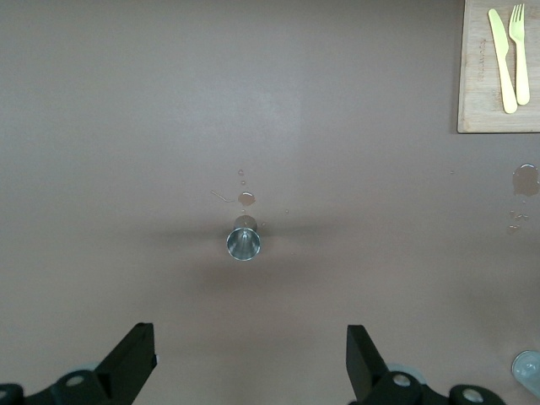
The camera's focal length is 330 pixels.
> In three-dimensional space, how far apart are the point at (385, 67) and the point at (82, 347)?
roughly 72.3 centimetres
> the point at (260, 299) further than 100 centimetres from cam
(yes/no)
No.
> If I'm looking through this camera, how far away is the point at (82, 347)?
58.3 centimetres from the camera.
